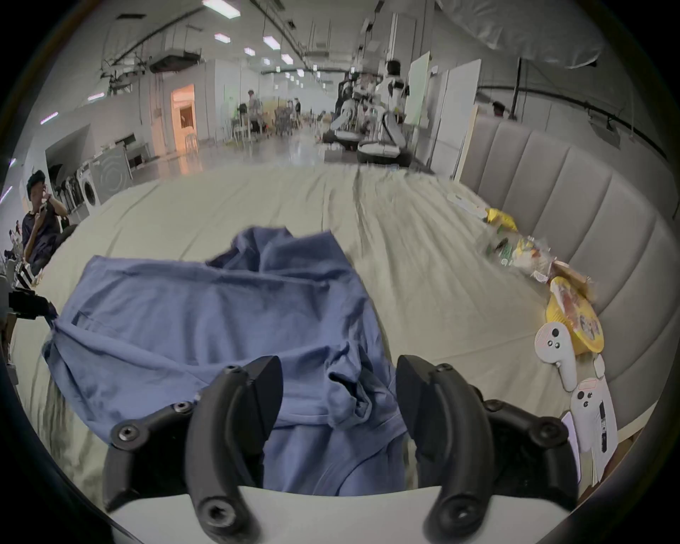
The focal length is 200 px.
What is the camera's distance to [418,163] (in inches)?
118.63

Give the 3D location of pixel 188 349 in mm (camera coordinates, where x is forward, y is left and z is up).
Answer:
(175, 173, -88)

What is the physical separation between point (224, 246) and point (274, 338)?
0.204m

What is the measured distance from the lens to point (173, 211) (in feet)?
1.320

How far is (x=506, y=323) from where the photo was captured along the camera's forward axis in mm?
237

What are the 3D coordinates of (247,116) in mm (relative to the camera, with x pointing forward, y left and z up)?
(3995, 2534, 4224)

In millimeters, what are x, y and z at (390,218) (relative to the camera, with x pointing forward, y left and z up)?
(420, -109, 117)

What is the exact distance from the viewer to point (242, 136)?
12.605ft

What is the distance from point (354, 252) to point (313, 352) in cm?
18.3

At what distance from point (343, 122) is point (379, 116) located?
1302 millimetres

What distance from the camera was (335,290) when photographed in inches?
9.87

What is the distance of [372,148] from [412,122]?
1240 millimetres

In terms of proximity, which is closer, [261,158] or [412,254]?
[412,254]

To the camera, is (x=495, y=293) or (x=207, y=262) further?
(x=495, y=293)

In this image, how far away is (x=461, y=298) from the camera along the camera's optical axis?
0.268m

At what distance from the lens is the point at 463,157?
0.704 m

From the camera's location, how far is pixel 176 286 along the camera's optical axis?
0.232 meters

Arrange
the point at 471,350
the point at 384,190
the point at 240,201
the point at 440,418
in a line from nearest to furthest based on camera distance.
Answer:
the point at 440,418 → the point at 471,350 → the point at 240,201 → the point at 384,190

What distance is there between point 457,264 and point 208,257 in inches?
17.03

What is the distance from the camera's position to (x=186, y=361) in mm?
165

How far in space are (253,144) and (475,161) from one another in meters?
5.018

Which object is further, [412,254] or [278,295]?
[412,254]

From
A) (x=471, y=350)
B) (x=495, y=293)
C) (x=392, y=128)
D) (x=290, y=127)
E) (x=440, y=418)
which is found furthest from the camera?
(x=290, y=127)
